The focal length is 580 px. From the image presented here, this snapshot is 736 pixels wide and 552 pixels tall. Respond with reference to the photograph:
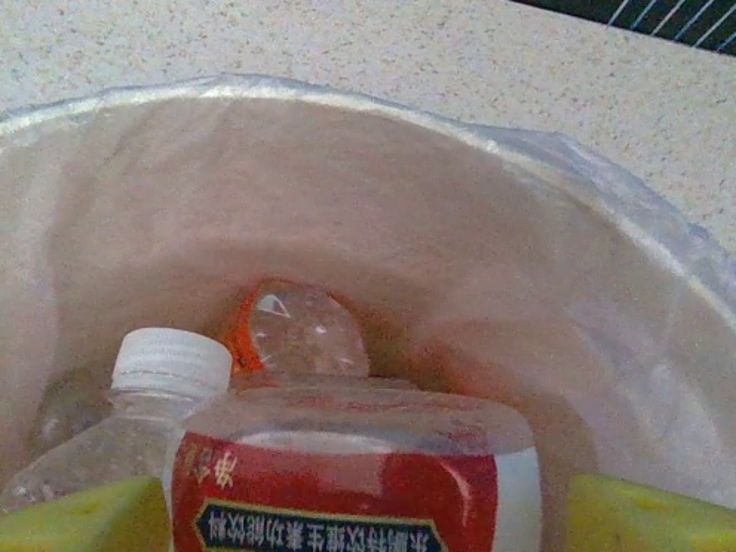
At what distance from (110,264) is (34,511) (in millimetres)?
101

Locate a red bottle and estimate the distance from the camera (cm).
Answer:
[337,520], 8.6 cm

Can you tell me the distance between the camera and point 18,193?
0.416ft

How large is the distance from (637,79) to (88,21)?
436mm

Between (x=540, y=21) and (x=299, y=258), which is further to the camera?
(x=540, y=21)

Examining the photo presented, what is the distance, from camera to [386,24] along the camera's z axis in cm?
46.5

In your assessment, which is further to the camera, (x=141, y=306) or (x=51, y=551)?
(x=141, y=306)

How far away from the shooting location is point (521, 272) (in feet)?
0.494

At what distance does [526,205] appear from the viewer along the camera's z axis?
129mm

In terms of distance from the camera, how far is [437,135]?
0.123m

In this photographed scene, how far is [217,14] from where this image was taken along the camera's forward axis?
17.94 inches

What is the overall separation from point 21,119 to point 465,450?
0.107 m

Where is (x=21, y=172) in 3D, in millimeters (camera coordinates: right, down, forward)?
(-74, -22, 122)

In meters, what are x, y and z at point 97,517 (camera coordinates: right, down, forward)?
(-0.035, 0.031, 0.074)

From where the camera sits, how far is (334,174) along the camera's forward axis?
0.472ft

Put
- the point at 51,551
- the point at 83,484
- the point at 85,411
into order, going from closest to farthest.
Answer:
the point at 51,551
the point at 83,484
the point at 85,411

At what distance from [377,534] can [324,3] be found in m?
0.460

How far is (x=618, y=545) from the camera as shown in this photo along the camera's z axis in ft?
0.247
